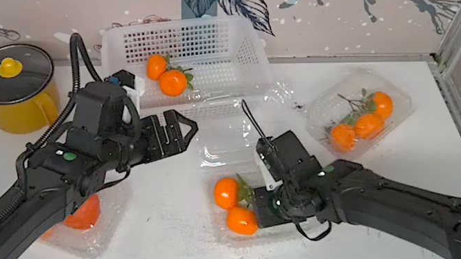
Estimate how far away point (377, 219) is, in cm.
60.0
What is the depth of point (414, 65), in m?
1.23
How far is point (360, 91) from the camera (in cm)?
112.6
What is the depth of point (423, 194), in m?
0.56
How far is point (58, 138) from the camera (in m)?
0.67
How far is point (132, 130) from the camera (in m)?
0.74
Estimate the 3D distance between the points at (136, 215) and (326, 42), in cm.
63.5
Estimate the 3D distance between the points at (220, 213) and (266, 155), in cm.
23.8
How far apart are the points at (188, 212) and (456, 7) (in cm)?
78.4
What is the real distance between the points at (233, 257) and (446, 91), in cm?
68.7
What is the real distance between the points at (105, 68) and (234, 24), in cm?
32.7
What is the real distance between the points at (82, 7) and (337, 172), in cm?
71.9
